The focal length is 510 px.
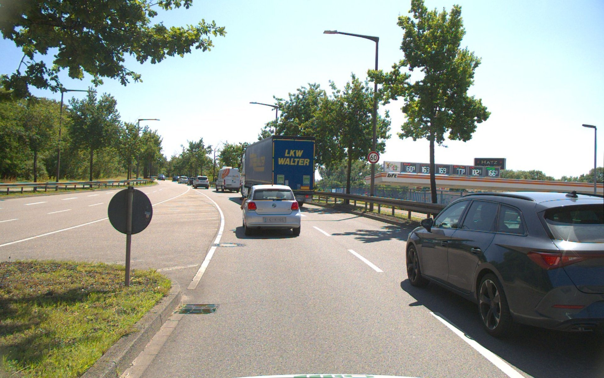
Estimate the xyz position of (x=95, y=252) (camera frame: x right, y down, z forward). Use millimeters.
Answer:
(-4662, 1402, 11198)

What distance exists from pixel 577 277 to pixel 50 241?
12486mm

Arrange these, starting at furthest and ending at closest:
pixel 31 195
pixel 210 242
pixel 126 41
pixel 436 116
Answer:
1. pixel 31 195
2. pixel 436 116
3. pixel 210 242
4. pixel 126 41

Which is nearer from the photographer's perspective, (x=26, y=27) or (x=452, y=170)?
(x=26, y=27)

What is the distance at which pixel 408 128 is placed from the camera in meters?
18.5

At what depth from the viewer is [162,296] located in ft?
20.5

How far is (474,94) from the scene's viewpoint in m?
18.2

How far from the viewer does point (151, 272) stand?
7919 millimetres

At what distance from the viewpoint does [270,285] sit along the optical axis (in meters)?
7.90

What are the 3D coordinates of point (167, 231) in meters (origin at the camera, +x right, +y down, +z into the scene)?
(-4.30, 1.34, 15.64)

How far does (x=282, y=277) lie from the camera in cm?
855

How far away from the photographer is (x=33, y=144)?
39274 millimetres

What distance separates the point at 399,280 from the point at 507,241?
3360 mm

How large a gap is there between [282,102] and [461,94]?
26.3 m

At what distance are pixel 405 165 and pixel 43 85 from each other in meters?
45.7

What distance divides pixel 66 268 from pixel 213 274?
2.31 meters

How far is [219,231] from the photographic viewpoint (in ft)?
51.8

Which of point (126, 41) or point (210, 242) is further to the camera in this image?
point (210, 242)

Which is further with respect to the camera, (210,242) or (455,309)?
(210,242)

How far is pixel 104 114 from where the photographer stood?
4978 centimetres

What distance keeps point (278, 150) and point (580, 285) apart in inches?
1002

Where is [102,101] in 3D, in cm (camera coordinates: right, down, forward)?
(-2120, -831, 5256)

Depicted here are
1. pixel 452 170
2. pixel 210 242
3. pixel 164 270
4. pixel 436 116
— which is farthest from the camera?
pixel 452 170
